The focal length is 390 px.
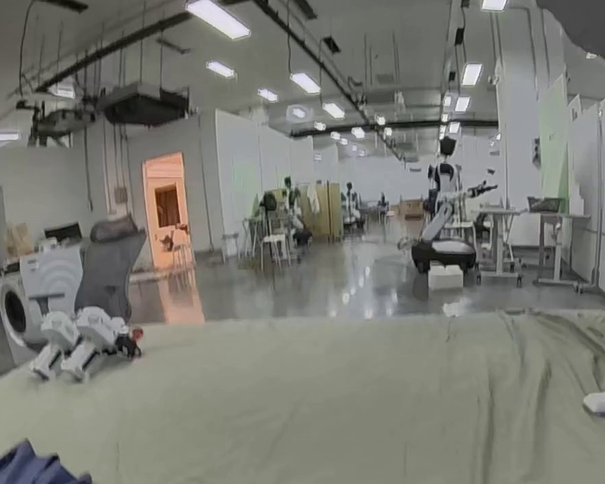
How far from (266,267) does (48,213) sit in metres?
4.437

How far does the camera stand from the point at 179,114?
7.478m

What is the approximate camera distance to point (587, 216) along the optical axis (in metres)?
2.958

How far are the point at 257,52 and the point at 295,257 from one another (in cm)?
423.9

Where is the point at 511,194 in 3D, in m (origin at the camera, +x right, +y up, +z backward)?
(2.946, 0.832, -5.117)

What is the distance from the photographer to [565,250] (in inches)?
147.64

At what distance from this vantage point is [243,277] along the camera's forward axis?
535.4 cm

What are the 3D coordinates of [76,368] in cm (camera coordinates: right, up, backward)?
(-63.4, -29.4, -92.7)

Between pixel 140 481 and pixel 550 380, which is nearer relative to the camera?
pixel 140 481

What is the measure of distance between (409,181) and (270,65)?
3.581 meters

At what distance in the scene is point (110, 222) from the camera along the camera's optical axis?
243.2 cm

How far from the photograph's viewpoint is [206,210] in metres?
7.360

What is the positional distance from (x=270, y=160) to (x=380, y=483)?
24.552 ft

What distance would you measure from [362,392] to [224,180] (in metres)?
6.820

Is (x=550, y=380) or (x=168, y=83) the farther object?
(x=168, y=83)

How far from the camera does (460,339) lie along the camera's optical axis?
2.841 feet

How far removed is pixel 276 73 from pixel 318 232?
332.0 cm

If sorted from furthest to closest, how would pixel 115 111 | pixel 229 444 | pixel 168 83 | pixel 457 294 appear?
1. pixel 168 83
2. pixel 115 111
3. pixel 457 294
4. pixel 229 444

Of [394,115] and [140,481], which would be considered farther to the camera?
[394,115]

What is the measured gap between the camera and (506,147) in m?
5.256

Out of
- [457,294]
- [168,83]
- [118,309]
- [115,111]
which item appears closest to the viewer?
[118,309]

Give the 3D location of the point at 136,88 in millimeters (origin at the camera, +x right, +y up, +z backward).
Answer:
(-2934, 2818, -6341)

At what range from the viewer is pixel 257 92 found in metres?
7.608
